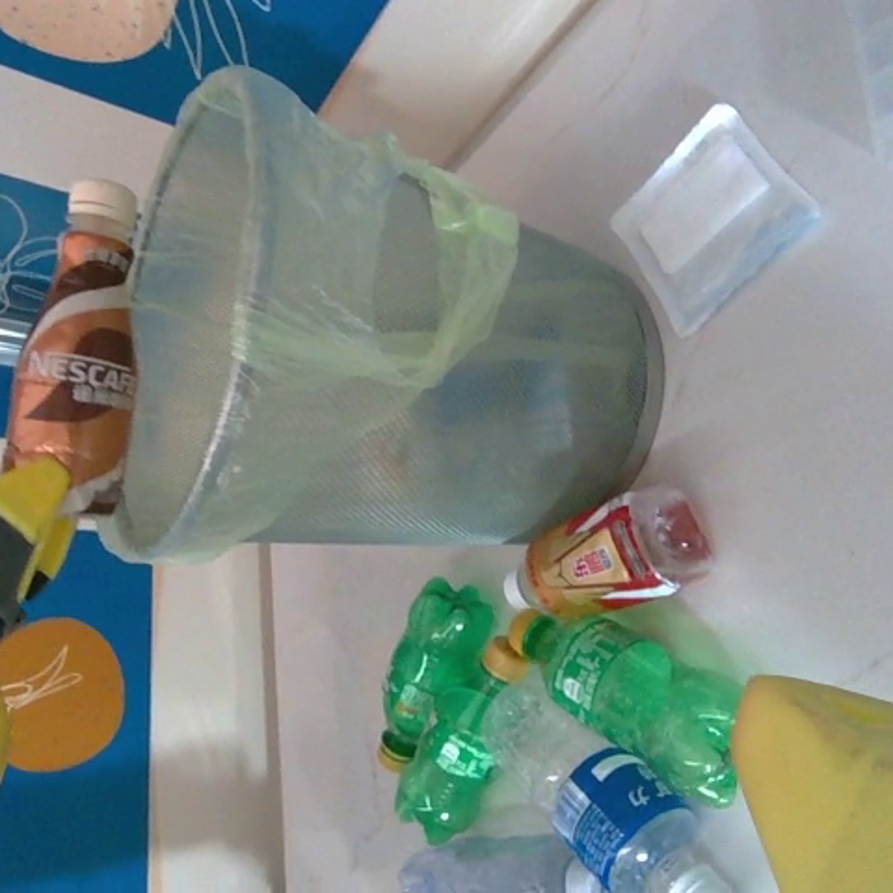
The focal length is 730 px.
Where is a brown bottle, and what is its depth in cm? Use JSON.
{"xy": [77, 371], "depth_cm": 33.5}
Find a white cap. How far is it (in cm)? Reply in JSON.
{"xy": [110, 199], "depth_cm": 35.2}
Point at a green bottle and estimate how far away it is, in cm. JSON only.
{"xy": [445, 782], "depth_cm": 50.2}
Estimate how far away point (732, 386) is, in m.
0.41
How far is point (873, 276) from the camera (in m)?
0.35
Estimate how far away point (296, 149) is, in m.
0.31
